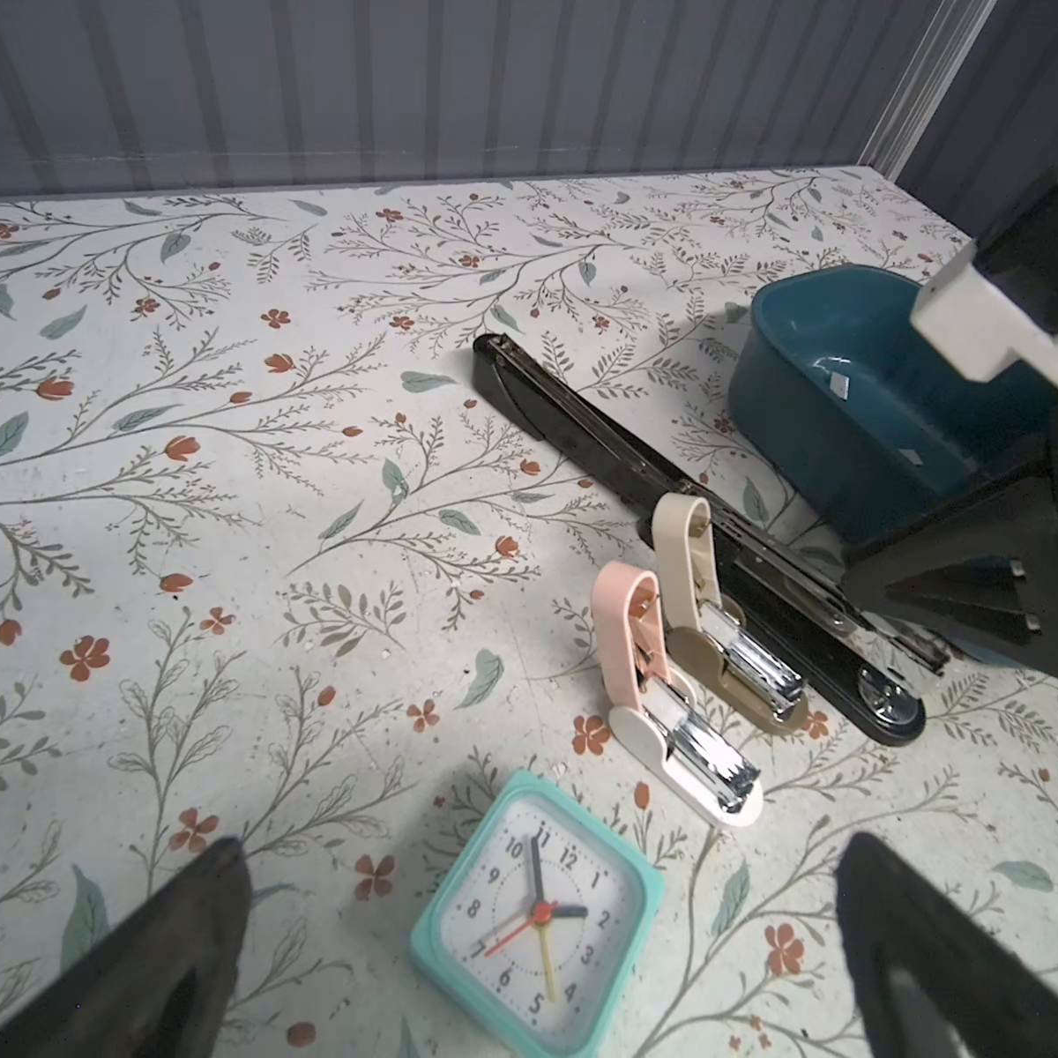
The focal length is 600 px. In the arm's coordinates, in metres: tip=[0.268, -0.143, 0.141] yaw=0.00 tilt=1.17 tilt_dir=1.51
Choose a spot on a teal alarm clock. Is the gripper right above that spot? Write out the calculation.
Teal alarm clock: pixel (532, 927)
Going straight down, the gripper lands at: (481, 964)
Error right in the picture: about 0.015 m
Error up in the picture: about 0.009 m
Picture right, in the arm's axes = (cos(yaw), sin(yaw)) = (cos(0.00), sin(0.00)) = (1.000, 0.000)
Picture up, in the arm's axes = (-sin(yaw), cos(yaw)) = (0.000, 1.000)
Move = error right * picture right + error up * picture up = 0.015 * (1.000, 0.000) + 0.009 * (0.000, 1.000) = (0.015, 0.009) m
Goal = tip + move = (0.268, -0.143) + (0.015, 0.009) = (0.283, -0.134) m
Length of the move = sqrt(0.015^2 + 0.009^2) = 0.017 m
Lined up (within 0.02 m)? 0.017 < 0.02, so yes
